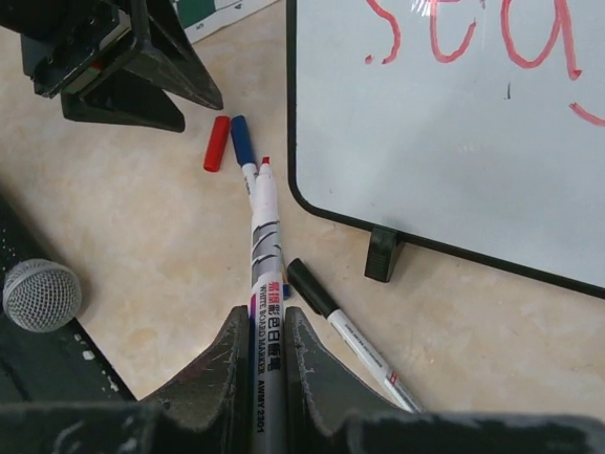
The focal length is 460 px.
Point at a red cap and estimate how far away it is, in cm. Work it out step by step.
Pixel: (217, 142)
Opposite edges: (209, 171), (225, 117)
Size in the image = √((225 − 209)² + (171 − 117)²) = 56 px
Physical size ≈ 4.4 cm
Distance from the camera = focal length × physical size / size in the image = 460 × 4.4 / 56 = 36.1 cm
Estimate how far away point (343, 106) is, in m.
0.23
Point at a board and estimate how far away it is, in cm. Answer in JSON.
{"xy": [508, 125], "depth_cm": 19.5}
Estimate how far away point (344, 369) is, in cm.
9.3
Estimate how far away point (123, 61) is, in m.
0.24
